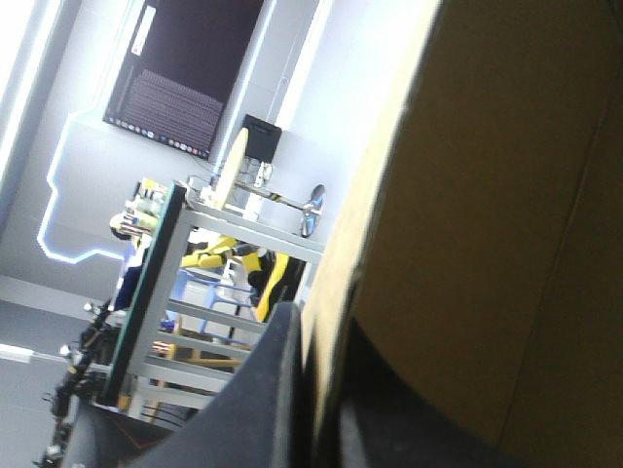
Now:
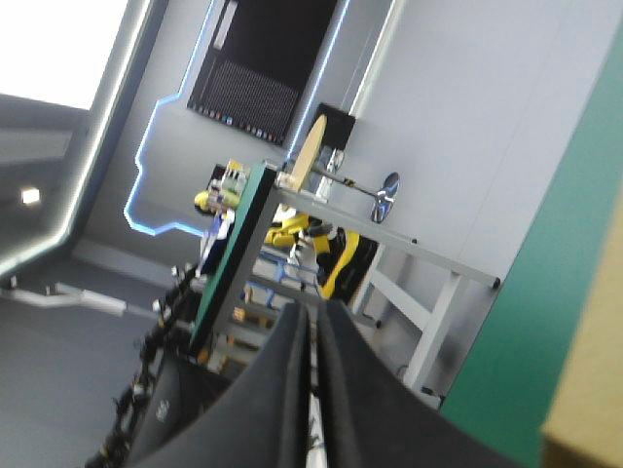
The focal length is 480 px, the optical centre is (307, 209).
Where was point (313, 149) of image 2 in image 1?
[235, 164]
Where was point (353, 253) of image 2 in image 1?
[284, 270]
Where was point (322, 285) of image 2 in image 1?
[256, 306]
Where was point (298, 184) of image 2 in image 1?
[221, 201]
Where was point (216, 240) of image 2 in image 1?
[130, 268]
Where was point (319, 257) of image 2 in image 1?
[250, 277]
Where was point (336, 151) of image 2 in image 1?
[264, 164]
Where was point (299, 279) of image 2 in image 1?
[234, 300]
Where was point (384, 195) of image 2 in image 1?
[311, 208]
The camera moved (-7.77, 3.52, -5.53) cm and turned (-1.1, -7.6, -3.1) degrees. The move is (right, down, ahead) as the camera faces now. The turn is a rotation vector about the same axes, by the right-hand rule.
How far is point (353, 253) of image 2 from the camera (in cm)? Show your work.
Same point in image 1: (284, 270)
Lens distortion: small
Without the rotation = (284, 270) rotated by (1.1, 7.6, 3.1) degrees = (345, 261)
Parallax in x = 345 - 353 = -8 px, too small to triangulate
Depth ≈ 372.1 cm
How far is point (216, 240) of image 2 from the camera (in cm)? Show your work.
Same point in image 1: (130, 268)
Lens distortion: small
Without the rotation = (130, 268) rotated by (1.1, 7.6, 3.1) degrees = (197, 249)
Parallax in x = 197 - 216 = -19 px
Pixels from centre = 197 - 307 = -110 px
Depth = (focal length · move right - pixels from centre · move ahead) / parallax = (480 · (-7.77) - (-110) · (-5.53)) / (-19) = (-3729.6 - 608.3) / (-19) = -4337.9 / (-19) = 228.3 cm
